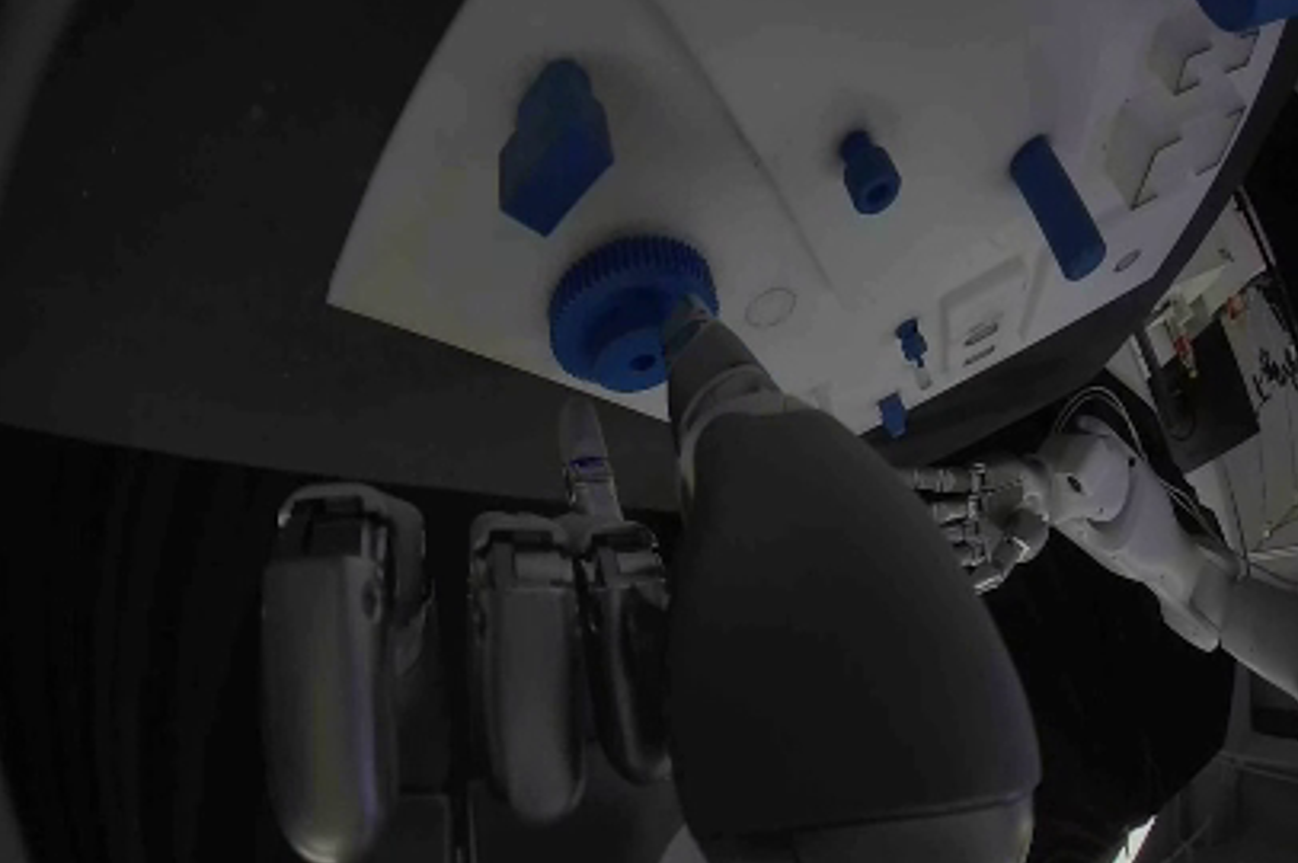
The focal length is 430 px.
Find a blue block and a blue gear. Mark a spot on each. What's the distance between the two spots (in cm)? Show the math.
Blue block: at (561, 145), depth ≈ 6.8 cm
Blue gear: at (609, 311), depth ≈ 13.3 cm
Offset in the image plane ≈ 0.7 cm
Depth offset = 13.3 - 6.8 = 6.5 cm
Total distance = √(offset in the image plane² + depth offset²) = √(0.7² + 6.5²) = 6.5 cm
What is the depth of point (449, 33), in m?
0.063
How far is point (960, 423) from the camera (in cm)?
49.3
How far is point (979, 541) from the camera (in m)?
0.369
